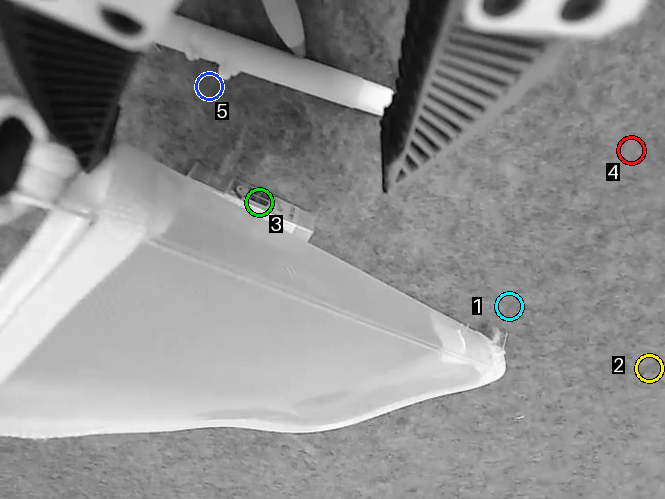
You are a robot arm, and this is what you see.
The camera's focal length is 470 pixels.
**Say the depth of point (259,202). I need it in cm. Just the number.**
19.2

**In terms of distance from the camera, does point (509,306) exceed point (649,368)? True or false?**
False.

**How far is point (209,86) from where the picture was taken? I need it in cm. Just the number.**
17.2

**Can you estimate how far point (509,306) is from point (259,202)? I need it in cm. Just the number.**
13.8

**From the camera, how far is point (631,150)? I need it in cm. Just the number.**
19.0

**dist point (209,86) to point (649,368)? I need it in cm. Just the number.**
28.7

